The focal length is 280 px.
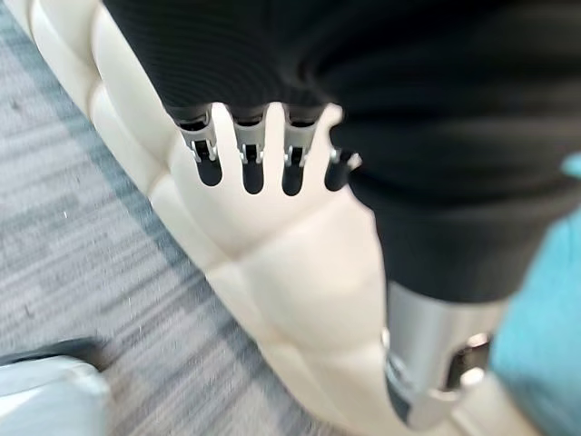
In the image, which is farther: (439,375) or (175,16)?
(439,375)

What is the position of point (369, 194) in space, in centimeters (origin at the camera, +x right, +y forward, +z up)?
(1.9, 7.4, 1.0)

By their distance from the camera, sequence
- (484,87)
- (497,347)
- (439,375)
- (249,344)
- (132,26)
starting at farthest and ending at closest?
(249,344) > (497,347) > (439,375) > (132,26) > (484,87)

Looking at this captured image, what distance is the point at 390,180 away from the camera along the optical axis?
69mm

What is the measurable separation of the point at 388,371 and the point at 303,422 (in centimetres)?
67.0

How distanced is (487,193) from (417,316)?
0.042m

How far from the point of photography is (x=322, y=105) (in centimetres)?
10.9

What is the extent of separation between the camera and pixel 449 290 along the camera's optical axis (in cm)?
7.4

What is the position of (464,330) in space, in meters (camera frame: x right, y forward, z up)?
(0.049, 0.084, -0.028)

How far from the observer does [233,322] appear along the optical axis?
628 millimetres

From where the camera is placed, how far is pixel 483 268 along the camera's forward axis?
0.221ft

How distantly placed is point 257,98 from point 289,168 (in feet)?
0.275

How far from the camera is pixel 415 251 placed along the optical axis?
73 millimetres

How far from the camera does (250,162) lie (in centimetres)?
17.5

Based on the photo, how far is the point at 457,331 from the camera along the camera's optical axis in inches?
3.34

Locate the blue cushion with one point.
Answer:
(545,336)

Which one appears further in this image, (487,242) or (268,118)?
(268,118)

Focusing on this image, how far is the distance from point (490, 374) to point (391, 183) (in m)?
0.332
